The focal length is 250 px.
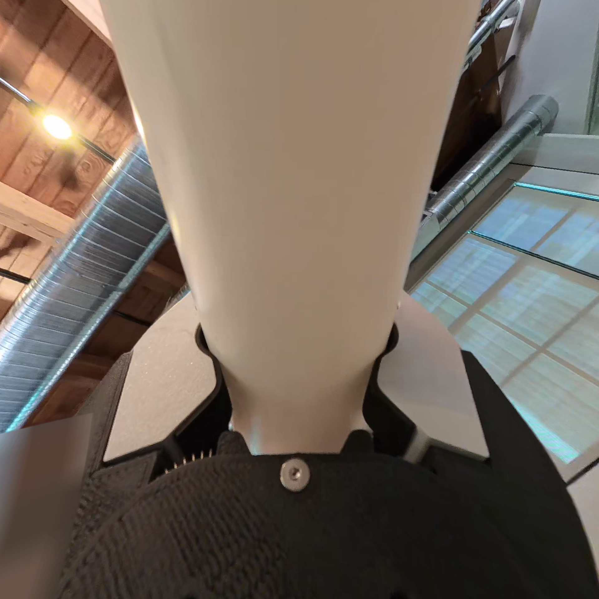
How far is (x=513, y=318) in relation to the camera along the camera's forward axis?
8.119 feet

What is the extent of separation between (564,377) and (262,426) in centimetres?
302.7

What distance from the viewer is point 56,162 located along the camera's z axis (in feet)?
5.716

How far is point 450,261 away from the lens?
310.7 cm

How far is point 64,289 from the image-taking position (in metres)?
1.621

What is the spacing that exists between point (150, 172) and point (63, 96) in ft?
2.716

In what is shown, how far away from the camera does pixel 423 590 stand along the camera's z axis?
37 millimetres

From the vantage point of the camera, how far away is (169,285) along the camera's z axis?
2.270 m

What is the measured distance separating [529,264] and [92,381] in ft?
14.837

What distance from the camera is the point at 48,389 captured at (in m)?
1.941

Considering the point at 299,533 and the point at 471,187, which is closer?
the point at 299,533

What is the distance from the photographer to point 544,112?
2379mm

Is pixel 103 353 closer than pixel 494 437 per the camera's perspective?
No

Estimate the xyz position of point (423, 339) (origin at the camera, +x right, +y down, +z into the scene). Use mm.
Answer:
(44, 14, 90)

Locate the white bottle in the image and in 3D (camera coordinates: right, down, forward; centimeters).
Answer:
(285, 181), at (-0.3, -2.2, 4.6)

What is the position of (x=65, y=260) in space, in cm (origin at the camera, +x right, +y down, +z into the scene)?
(-144.4, -24.4, 155.2)

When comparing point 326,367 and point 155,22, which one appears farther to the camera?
point 326,367

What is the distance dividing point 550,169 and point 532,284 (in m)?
1.376
